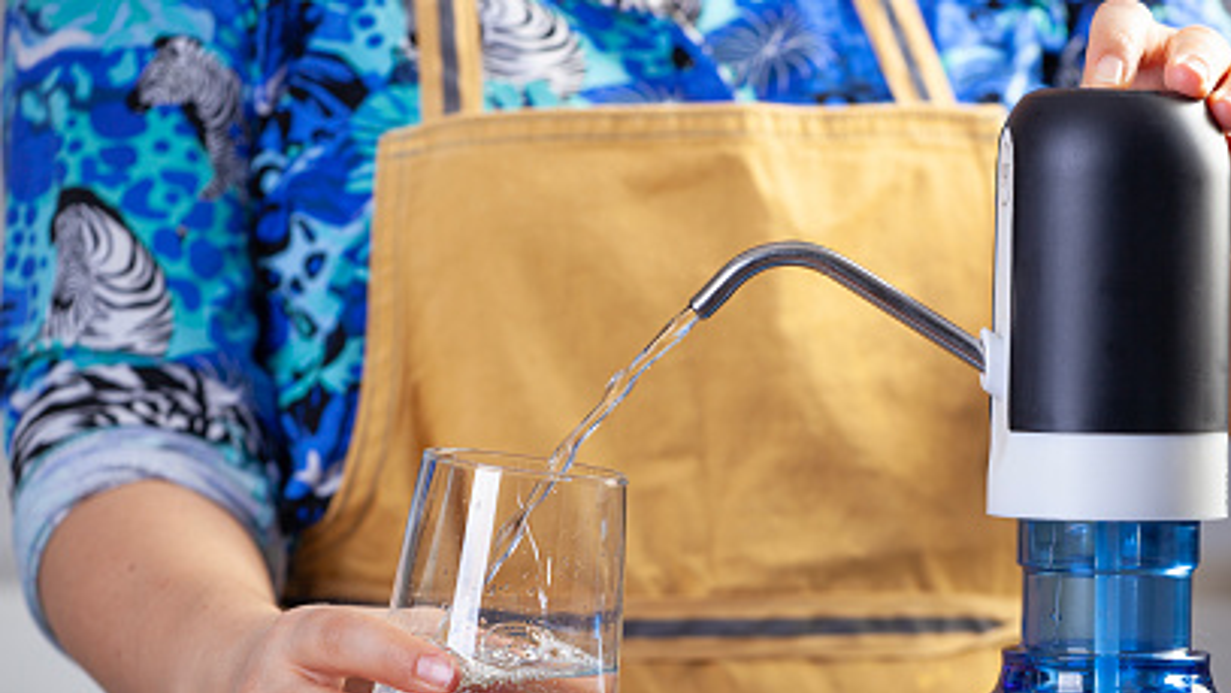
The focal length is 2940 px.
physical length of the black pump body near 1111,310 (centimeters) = 11.9
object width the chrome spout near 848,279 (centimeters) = 0.7
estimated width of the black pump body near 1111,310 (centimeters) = 6.4
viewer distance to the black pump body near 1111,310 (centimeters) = 81.6
